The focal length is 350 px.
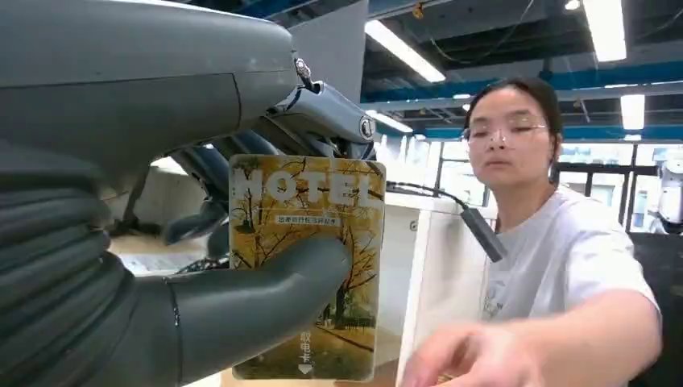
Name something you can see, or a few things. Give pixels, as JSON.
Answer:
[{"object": "card", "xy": [308, 194]}]

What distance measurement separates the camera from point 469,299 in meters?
0.450

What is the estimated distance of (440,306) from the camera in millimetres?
410

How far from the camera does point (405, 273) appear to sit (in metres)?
0.616

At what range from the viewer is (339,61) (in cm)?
48.9

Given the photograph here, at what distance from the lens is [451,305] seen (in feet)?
1.392

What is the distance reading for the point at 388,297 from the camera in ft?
2.106

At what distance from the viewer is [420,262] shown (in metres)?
0.384
